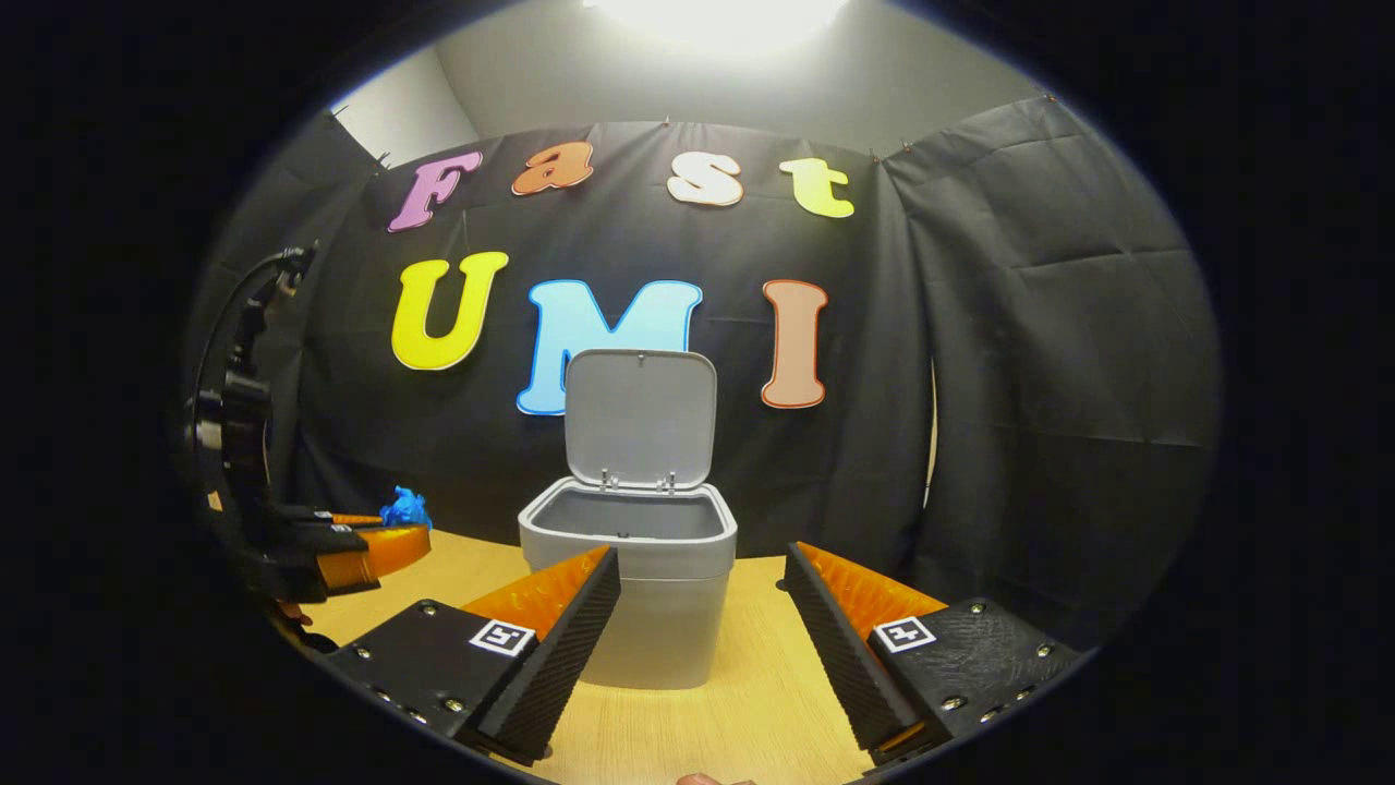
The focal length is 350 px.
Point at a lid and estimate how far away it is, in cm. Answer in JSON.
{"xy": [640, 418], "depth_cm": 42.9}
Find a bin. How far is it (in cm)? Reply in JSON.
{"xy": [632, 589], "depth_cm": 24.7}
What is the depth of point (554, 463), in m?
0.622
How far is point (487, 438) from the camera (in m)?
0.600
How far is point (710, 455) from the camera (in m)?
0.447
